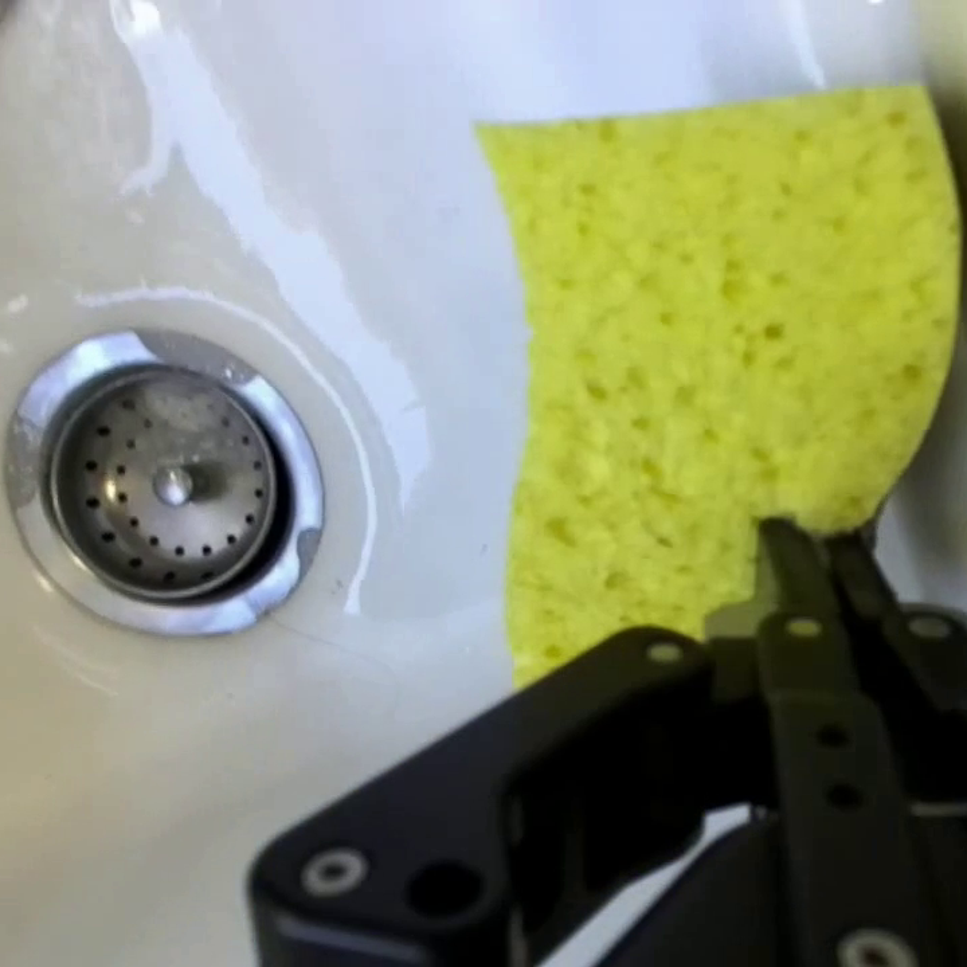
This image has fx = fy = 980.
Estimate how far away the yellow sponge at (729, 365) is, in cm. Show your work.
True size ≈ 8.8 cm
Opposite edges: (715, 107), (743, 599)
Size in the image = √((743 - 715)² + (599 - 107)²) = 493 px
Distance from the camera = focal length · true size / size in the image = 980 · 8.8 / 493 = 17.5 cm
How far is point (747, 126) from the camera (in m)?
0.169
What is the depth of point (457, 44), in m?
0.304
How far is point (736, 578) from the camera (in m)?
0.183
